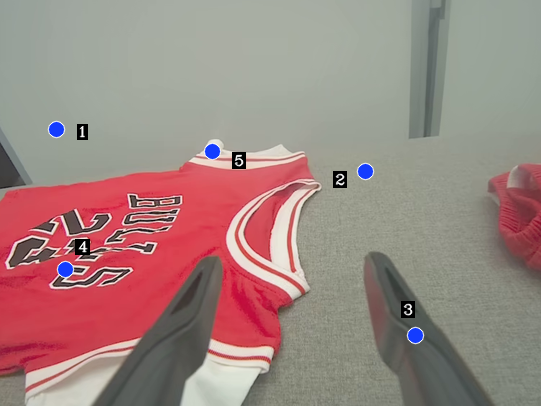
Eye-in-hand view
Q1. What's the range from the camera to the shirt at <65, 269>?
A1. The camera is 30.7 cm from the shirt at <65, 269>.

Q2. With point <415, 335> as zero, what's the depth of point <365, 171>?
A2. About 31.2 cm further away.

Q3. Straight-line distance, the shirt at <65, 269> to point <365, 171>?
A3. My estimate is 30.2 cm.

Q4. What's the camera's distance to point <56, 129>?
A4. The camera is 83.6 cm from point <56, 129>.

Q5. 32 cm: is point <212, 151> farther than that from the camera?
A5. yes

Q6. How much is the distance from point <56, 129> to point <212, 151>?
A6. Straight line: 54.4 cm.

